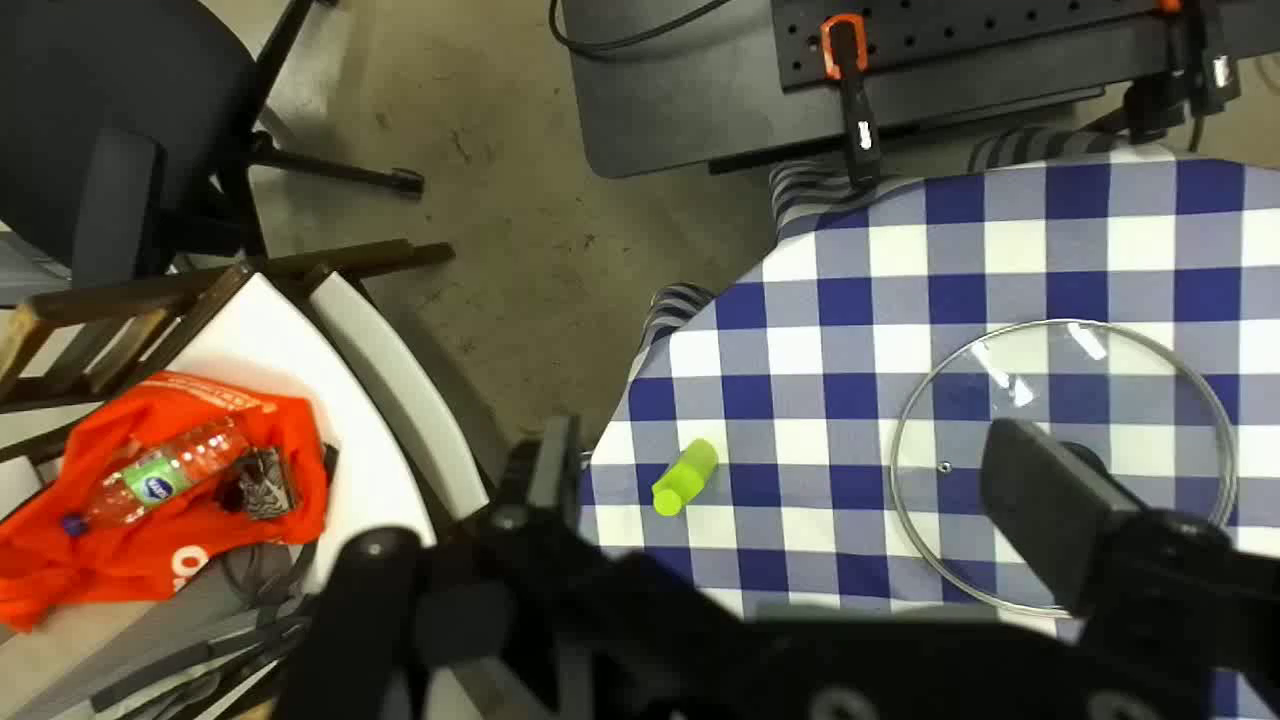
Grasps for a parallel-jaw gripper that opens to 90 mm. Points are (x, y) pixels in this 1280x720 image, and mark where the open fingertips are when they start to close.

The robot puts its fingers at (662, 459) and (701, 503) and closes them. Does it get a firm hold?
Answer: Yes

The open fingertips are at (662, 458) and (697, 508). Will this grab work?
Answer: Yes

